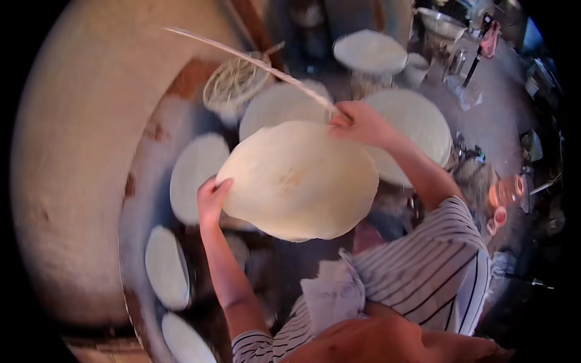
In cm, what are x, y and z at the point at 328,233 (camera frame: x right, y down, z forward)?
(10.1, 16.7, 51.0)

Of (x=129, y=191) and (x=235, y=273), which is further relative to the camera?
(x=129, y=191)

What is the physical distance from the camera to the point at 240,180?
1.251 feet

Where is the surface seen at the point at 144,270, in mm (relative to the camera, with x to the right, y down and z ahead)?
(-783, 499, 643)

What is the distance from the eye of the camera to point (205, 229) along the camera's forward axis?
34.8 centimetres

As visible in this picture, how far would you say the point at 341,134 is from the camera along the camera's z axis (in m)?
0.313

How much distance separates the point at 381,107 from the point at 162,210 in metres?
1.205

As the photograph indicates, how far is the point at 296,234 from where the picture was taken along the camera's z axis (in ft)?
1.693

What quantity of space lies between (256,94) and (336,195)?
24.31 inches

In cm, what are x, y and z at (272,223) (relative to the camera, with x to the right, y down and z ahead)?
(-5.7, 13.1, 49.3)

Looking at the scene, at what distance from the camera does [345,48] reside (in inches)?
29.19

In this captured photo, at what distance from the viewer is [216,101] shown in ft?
2.760

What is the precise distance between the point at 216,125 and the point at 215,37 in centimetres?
65.0

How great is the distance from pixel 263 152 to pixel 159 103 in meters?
0.935

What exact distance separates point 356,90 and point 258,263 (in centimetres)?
116.7

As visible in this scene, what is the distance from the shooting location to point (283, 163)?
1.179ft

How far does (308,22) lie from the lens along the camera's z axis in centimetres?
142.3

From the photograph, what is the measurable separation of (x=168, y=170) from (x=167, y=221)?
0.303m

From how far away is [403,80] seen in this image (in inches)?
61.26

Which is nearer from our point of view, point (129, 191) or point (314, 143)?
point (314, 143)
